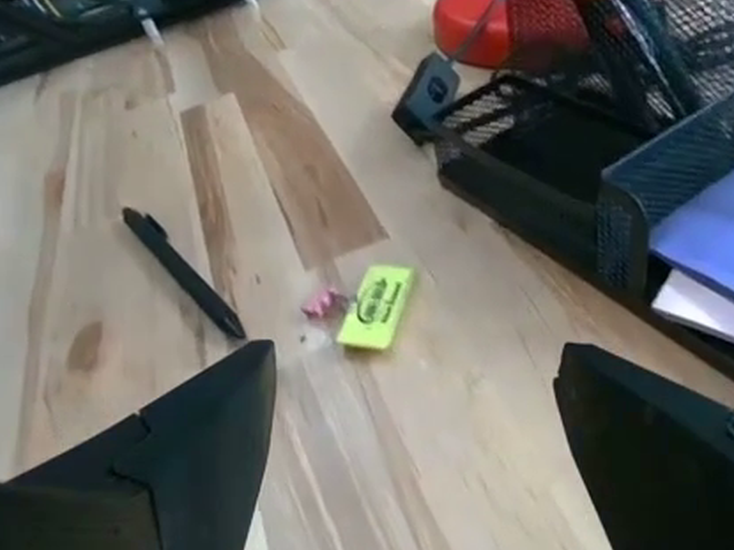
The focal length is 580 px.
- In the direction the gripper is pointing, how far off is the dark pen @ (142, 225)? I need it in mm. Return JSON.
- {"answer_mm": 223}
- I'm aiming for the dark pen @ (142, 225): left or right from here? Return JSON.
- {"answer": "left"}
